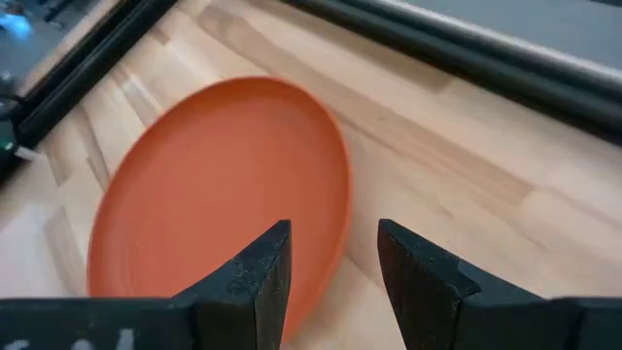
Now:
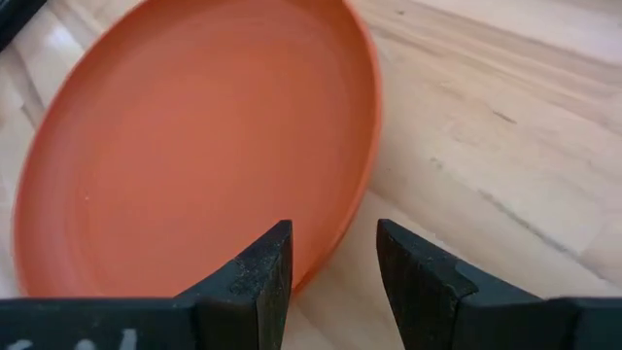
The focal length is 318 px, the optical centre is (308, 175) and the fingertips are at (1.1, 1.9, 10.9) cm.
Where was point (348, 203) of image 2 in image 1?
[330, 259]
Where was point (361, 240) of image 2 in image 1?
[339, 296]
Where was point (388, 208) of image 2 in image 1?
[360, 274]
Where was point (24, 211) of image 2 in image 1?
[95, 258]
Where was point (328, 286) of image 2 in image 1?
[313, 330]
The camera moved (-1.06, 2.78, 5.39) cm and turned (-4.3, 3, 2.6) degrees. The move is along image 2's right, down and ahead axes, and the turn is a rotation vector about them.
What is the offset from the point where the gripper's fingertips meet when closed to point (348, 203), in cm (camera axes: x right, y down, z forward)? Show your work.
Same point in image 1: (330, 259)
Lens distortion: small
With the camera's turn undone = (330, 259) rotated by (4.3, -3, -2.6) degrees = (316, 233)
Parallax in x = 316 − 348 = -32 px
Pixels from centre = 316 − 308 = 8 px
Depth = (focal length × move right − pixels from centre × move ahead) ÷ parallax = (318 × (-1.06) − 8 × 5.39) ÷ (-32) = (-337.08 − 43.12) ÷ (-32) = -380.2 ÷ (-32) = 11.9 cm
Right of the camera = (x − centre x) × depth ÷ focal length = (348 − 308) × 11.9 ÷ 318 = 1.5 cm
Down from the camera = (y − centre y) × depth ÷ focal length = (203 − 175) × 11.9 ÷ 318 = 1.0 cm
Offset = (right, down, depth) − fingertips = (1.5, 1.0, 11.9) − (1.1, 1.9, 10.9) = (0.4, -0.9, 1.0) cm
Would closing now pinch that exact spot? maybe
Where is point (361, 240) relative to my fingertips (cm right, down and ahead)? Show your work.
Same point in image 1: (339, 296)
Lens distortion: small
With the camera's turn undone = (339, 296) rotated by (4.3, -3, -2.6) degrees = (326, 268)
Parallax in x = 326 − 361 = -35 px
Pixels from centre = 326 − 308 = 18 px
Depth = (focal length × move right − pixels from centre × move ahead) ÷ parallax = (318 × (-1.06) − 18 × 5.39) ÷ (-35) = (-337.08 − 97.02) ÷ (-35) = -434.1 ÷ (-35) = 12.4 cm
Right of the camera = (x − centre x) × depth ÷ focal length = (361 − 308) × 12.4 ÷ 318 = 2.1 cm
Down from the camera = (y − centre y) × depth ÷ focal length = (240 − 175) × 12.4 ÷ 318 = 2.5 cm
Offset = (right, down, depth) − fingertips = (2.1, 2.5, 12.4) − (1.1, 1.9, 10.9) = (1.0, 0.6, 1.5) cm
Would closing now pinch that exact spot? maybe
